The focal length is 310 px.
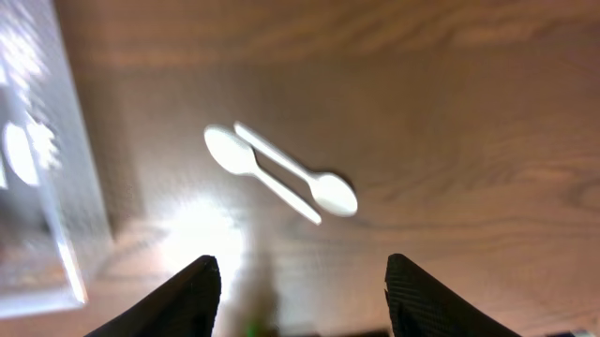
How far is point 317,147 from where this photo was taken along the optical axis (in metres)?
0.35

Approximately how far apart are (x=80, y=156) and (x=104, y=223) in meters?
0.08

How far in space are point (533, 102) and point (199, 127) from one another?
397mm

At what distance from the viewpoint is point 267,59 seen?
0.32 meters

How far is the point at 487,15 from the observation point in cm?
33.2

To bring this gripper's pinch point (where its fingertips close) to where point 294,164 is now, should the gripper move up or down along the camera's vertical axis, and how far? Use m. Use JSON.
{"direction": "up", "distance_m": 0.038}

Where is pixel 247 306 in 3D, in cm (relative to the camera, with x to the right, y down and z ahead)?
(-6.6, 18.3, 39.7)

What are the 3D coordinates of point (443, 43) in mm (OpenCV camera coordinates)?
(162, -137, 334)

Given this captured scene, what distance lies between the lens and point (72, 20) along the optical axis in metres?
0.29

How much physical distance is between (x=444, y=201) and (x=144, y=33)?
39.4 cm

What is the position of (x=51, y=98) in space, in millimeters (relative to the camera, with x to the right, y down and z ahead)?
(-249, -69, 305)

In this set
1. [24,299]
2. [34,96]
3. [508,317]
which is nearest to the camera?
[34,96]

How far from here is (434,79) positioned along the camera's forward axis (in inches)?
13.54

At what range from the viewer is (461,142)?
369mm

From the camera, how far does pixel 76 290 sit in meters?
0.36

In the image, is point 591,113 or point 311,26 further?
point 591,113

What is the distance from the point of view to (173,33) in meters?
0.30

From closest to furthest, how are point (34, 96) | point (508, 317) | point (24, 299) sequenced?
point (34, 96) → point (24, 299) → point (508, 317)

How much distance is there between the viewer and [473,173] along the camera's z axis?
0.38 metres

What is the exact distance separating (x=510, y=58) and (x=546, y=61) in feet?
0.15

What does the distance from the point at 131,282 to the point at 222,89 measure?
260mm

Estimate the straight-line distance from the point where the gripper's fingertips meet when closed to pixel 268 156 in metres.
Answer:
0.26

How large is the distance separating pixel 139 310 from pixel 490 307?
530 millimetres

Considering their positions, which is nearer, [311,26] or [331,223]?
[311,26]

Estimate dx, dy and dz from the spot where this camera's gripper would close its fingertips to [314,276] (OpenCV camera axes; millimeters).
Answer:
(23, 108, 302)

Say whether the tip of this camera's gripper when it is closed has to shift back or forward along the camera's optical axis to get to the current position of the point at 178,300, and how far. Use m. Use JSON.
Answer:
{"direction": "back", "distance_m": 0.021}
